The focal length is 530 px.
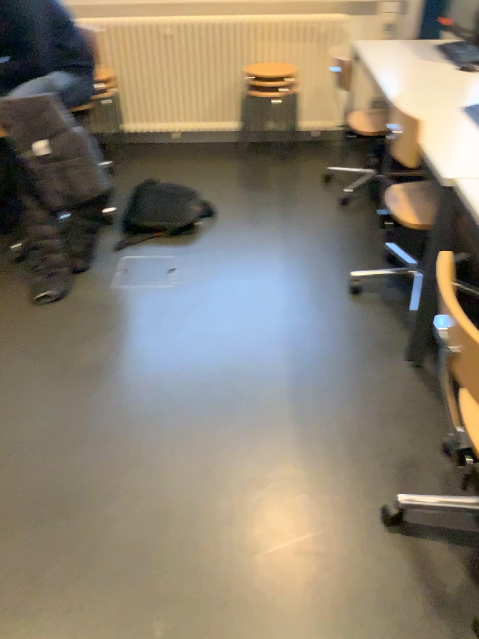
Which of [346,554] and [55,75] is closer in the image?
[346,554]

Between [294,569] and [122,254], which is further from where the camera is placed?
[122,254]

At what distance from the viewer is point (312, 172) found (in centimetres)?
355

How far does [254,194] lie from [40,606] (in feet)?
8.21

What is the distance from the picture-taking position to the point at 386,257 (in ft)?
8.75

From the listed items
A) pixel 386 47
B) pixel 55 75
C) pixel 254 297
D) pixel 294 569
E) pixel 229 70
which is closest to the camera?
pixel 294 569

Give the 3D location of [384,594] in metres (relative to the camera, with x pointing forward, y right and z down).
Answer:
(1.34, 0.37, 0.71)

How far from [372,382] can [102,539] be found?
106 cm

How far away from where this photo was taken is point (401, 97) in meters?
2.64

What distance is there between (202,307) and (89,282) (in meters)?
0.58

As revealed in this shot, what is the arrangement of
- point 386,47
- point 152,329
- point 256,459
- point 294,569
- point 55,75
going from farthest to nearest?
point 386,47
point 55,75
point 152,329
point 256,459
point 294,569

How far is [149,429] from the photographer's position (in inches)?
70.4

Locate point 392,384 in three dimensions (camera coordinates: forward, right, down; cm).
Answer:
(194, 56, 26)

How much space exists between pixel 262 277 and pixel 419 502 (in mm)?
1304

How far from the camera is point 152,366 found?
6.68 feet

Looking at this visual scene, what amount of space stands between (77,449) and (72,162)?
1.31 metres

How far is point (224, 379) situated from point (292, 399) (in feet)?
0.87

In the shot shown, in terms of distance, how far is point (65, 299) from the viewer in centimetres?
240

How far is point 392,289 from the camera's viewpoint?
2432 millimetres

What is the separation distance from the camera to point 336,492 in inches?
62.3

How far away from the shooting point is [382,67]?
303 centimetres

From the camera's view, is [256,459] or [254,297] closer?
[256,459]

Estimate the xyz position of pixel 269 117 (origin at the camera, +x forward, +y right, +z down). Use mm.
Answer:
(3852, 224, -1408)
